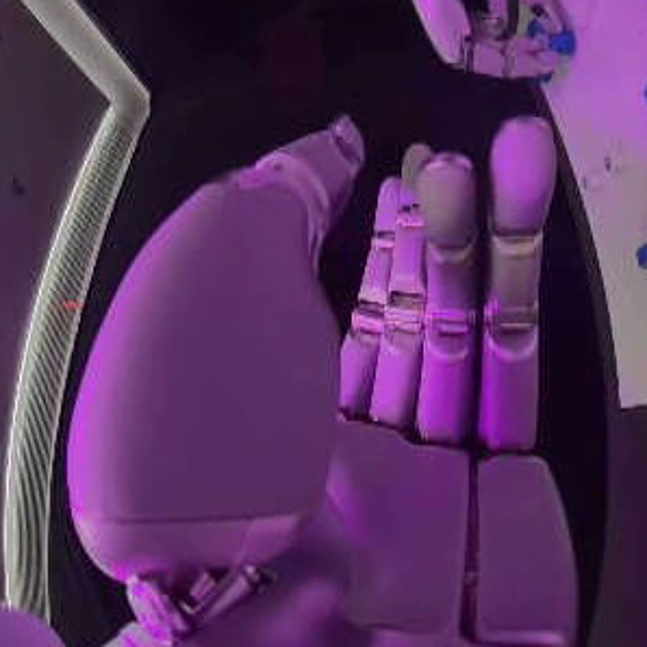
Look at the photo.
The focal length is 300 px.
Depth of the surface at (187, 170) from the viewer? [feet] 3.7 ft from the camera.
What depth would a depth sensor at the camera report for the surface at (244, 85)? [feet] It's 3.5 ft away.
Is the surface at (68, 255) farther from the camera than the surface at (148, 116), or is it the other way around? It's the surface at (148, 116).
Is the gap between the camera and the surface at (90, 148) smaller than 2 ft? no
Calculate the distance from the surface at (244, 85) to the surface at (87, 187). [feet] About 3.4 ft.
